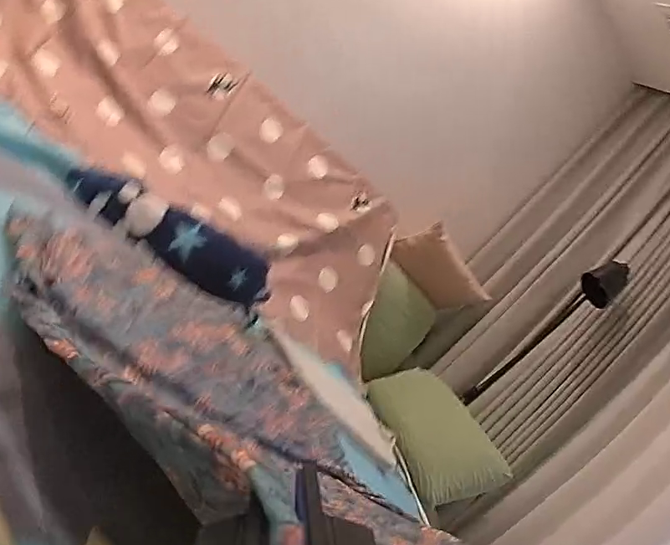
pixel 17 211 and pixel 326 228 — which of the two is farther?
pixel 326 228

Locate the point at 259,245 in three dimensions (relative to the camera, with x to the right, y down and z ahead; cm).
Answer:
(-19.6, -7.2, 134.5)

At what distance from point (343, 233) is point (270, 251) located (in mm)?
328

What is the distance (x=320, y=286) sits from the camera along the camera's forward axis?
5.023ft

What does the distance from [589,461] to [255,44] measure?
1636 millimetres

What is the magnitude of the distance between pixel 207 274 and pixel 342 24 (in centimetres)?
120.5

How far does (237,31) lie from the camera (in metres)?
1.431

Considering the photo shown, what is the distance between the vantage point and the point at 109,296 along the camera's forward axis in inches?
17.17

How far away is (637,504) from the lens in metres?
1.216

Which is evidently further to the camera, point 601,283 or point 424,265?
point 424,265

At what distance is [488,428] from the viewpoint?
5.411ft

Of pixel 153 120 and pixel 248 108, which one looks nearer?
pixel 153 120

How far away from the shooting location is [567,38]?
1.917 meters

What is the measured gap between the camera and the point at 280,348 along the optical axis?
79.1 centimetres

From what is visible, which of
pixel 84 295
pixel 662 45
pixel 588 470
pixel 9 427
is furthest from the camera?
pixel 662 45

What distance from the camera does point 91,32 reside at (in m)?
1.081

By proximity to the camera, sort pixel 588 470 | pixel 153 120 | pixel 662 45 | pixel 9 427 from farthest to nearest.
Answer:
pixel 662 45 > pixel 588 470 > pixel 153 120 > pixel 9 427

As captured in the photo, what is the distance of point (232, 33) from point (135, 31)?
32.9 cm

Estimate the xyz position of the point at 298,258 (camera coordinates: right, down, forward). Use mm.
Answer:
(-105, -42, 1482)

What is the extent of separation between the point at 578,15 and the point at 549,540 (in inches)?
81.43

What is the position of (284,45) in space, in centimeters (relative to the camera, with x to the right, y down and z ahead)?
(-14.0, -72.2, 151.4)

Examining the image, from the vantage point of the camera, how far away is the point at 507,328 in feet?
6.141

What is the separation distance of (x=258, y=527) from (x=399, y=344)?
1799 millimetres
